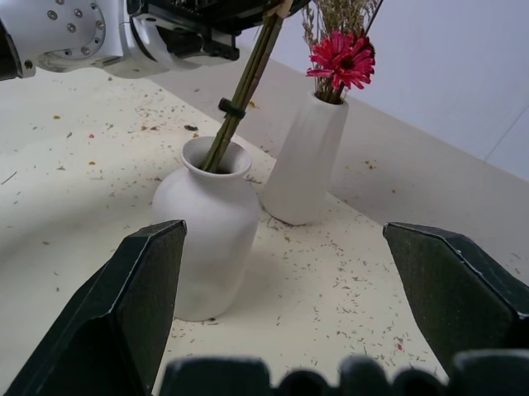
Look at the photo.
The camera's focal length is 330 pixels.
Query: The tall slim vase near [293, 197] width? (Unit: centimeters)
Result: 5.9 centimeters
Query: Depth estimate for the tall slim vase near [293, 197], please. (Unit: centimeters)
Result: 36.1 centimeters
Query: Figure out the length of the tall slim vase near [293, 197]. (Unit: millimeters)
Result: 138 millimeters
